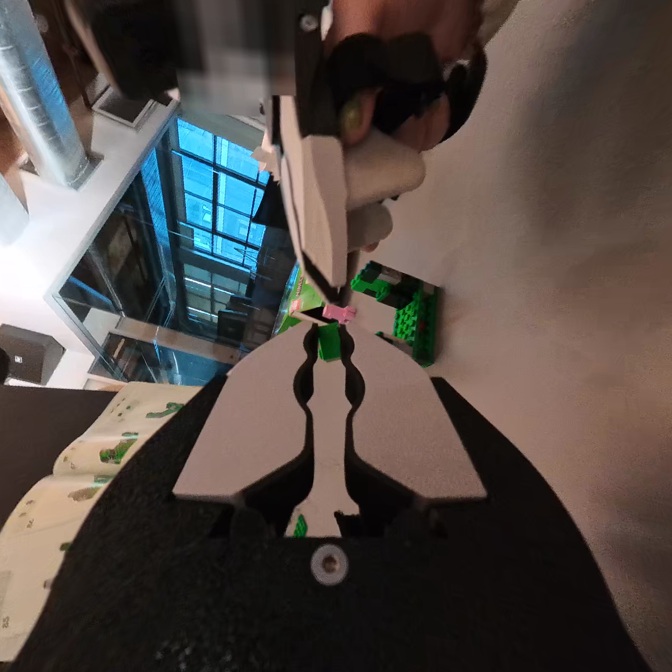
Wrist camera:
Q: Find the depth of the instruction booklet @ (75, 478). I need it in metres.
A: Its depth is about 0.407 metres.
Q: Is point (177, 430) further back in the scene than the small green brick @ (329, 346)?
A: No.
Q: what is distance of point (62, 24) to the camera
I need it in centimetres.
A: 279.5 centimetres or so.
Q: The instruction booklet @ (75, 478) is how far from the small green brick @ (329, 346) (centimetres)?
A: 48.5 centimetres or so.
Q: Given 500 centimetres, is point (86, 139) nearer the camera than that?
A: Yes.
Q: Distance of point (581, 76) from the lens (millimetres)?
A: Point (581, 76) sits about 177 millimetres away.
